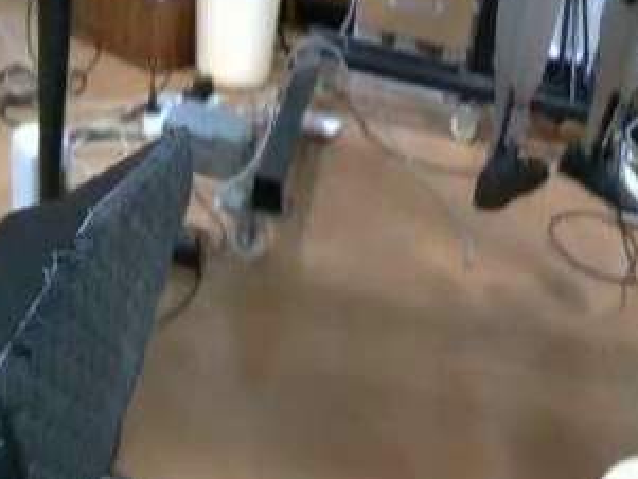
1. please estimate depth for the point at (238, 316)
1215 mm.
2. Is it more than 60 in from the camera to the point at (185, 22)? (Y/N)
Y.
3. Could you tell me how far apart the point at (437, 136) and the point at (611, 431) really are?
977 mm.
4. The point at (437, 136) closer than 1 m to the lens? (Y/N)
N.
